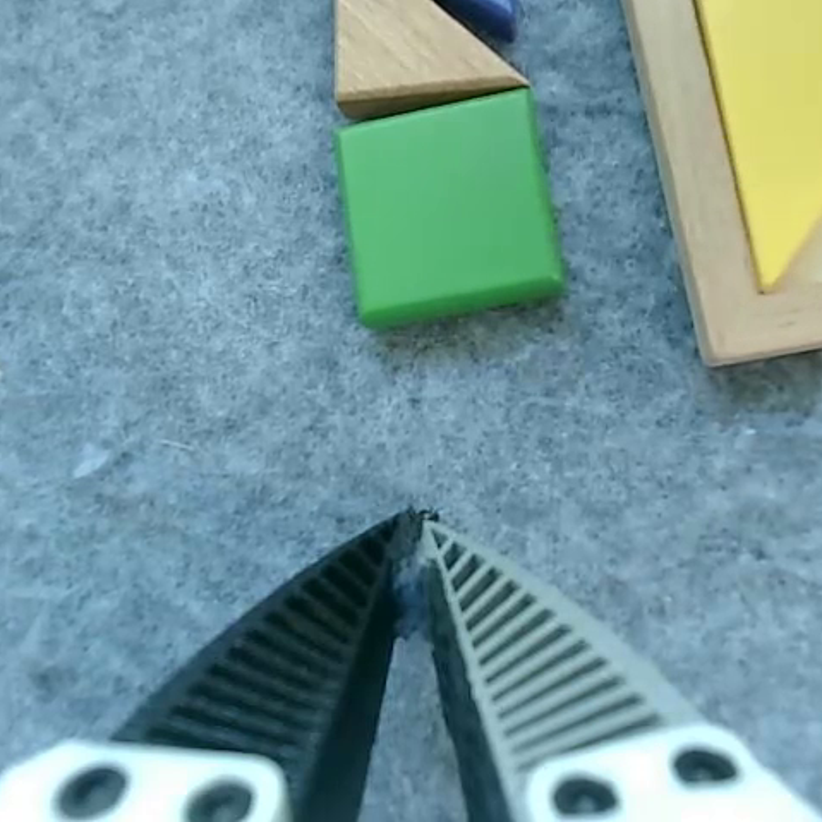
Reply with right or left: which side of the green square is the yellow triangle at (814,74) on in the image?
right

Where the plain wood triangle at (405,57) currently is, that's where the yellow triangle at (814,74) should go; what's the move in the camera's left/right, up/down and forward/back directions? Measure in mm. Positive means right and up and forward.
[-64, 8, 11]

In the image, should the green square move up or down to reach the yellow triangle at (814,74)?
up

